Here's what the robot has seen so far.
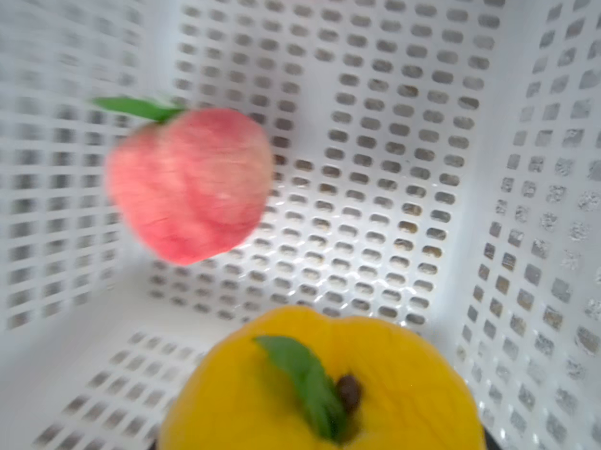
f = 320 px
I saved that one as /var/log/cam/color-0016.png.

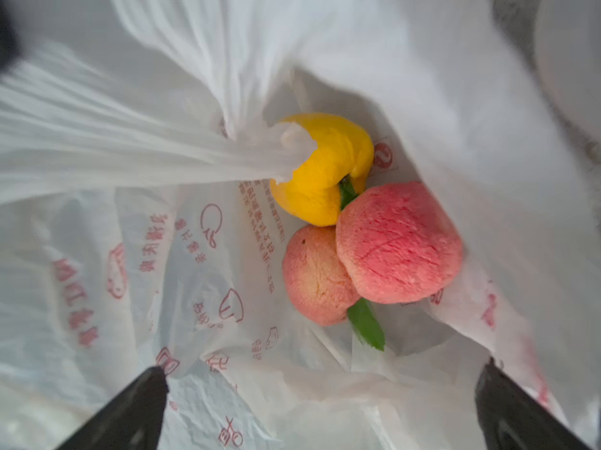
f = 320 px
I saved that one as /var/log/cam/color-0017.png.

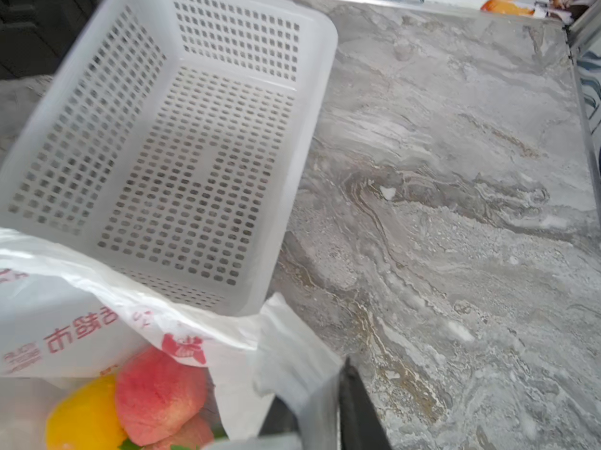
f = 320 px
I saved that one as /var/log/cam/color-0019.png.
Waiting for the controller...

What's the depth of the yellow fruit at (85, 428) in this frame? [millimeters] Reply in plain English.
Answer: The range from the camera to the yellow fruit at (85, 428) is 256 millimeters.
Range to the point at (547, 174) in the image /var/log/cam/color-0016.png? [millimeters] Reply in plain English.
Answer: Seen from the camera, the point at (547, 174) in the image /var/log/cam/color-0016.png lies at a depth of 130 millimeters.
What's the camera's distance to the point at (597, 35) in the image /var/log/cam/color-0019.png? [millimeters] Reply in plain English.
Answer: The distance from the camera to the point at (597, 35) in the image /var/log/cam/color-0019.png is 447 millimeters.
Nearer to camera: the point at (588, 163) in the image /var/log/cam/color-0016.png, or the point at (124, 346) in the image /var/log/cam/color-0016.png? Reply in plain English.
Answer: Of the point at (588, 163) in the image /var/log/cam/color-0016.png and the point at (124, 346) in the image /var/log/cam/color-0016.png, nearest the camera position is the point at (588, 163) in the image /var/log/cam/color-0016.png.
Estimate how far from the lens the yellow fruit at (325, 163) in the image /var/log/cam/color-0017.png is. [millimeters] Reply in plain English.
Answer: Relative to the camera, the yellow fruit at (325, 163) in the image /var/log/cam/color-0017.png sits at a depth of 168 millimeters.
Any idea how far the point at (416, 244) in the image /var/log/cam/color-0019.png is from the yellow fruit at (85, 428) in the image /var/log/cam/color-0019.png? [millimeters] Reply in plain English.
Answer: The distance separating the point at (416, 244) in the image /var/log/cam/color-0019.png and the yellow fruit at (85, 428) in the image /var/log/cam/color-0019.png is roughly 366 millimeters.
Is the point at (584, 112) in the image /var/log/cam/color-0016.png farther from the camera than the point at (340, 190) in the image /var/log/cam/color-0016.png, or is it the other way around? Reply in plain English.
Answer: Of the two, the point at (584, 112) in the image /var/log/cam/color-0016.png and the point at (340, 190) in the image /var/log/cam/color-0016.png, the farther is the point at (340, 190) in the image /var/log/cam/color-0016.png.
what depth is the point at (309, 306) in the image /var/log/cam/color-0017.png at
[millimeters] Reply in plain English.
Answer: The z-distance from the camera to the point at (309, 306) in the image /var/log/cam/color-0017.png is 201 millimeters.
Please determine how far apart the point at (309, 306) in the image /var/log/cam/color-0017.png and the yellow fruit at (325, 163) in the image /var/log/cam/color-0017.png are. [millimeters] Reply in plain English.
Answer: The yellow fruit at (325, 163) in the image /var/log/cam/color-0017.png lies at a distance from the point at (309, 306) in the image /var/log/cam/color-0017.png of about 83 millimeters.
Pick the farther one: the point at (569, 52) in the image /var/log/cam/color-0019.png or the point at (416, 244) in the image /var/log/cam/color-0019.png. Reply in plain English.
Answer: Comparing how far the point at (569, 52) in the image /var/log/cam/color-0019.png and the point at (416, 244) in the image /var/log/cam/color-0019.png are from the camera, the farther is the point at (569, 52) in the image /var/log/cam/color-0019.png.
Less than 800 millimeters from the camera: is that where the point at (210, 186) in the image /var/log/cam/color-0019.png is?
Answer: yes
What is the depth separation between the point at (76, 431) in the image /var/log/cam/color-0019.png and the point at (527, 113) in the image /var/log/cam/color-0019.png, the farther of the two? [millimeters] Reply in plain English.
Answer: How much farther the point at (527, 113) in the image /var/log/cam/color-0019.png is than the point at (76, 431) in the image /var/log/cam/color-0019.png from the camera: 231 millimeters.
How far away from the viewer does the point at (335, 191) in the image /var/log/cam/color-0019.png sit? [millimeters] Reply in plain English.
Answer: The point at (335, 191) in the image /var/log/cam/color-0019.png appears at a camera distance of 434 millimeters.
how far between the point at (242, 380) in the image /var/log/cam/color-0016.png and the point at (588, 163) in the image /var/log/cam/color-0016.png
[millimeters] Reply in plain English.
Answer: The direct distance between the point at (242, 380) in the image /var/log/cam/color-0016.png and the point at (588, 163) in the image /var/log/cam/color-0016.png works out to 137 millimeters.
